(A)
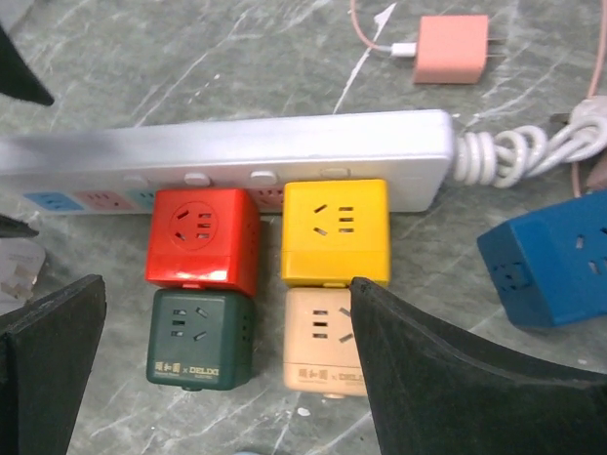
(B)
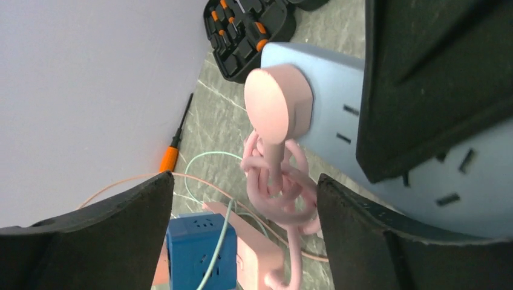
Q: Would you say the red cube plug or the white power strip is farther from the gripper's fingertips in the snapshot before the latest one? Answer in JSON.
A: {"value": "white power strip"}
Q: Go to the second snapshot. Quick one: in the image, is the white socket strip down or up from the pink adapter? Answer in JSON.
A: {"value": "down"}
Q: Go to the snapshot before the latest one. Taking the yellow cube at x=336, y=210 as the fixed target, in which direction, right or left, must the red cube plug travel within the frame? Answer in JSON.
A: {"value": "right"}
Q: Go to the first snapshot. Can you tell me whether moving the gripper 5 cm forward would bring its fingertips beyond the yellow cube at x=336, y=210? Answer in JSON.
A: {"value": false}
